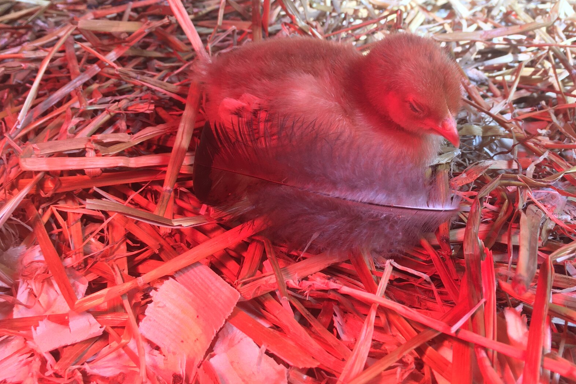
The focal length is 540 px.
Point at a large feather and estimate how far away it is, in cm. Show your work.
Position in the image: (315, 183)
Edges: (196, 152), (450, 216)
Size in the image = sqrt((450 - 196)^2 + (216 - 152)^2) = 262 px
Physical size: about 8.0 cm
Depth = focal length * physical size / size in the image = 540 * 8.0 / 262 = 16.5 cm
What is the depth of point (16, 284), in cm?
16.6
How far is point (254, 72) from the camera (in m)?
0.18
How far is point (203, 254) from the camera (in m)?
0.17
